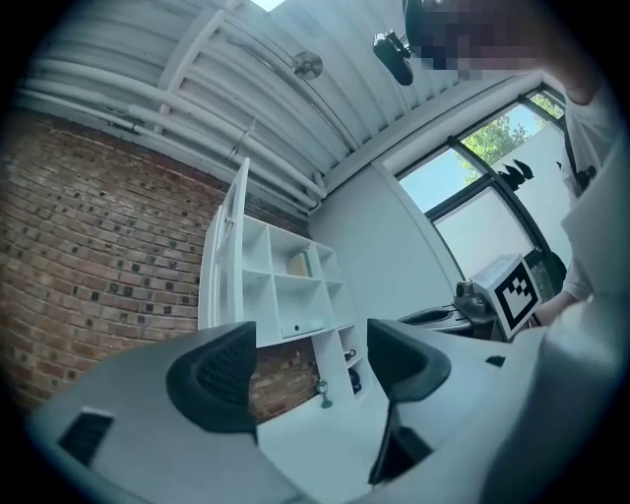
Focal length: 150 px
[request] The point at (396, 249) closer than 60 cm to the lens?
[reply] no
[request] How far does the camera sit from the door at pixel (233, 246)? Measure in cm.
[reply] 33.5 cm
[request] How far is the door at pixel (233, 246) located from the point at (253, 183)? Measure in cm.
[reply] 125.1 cm
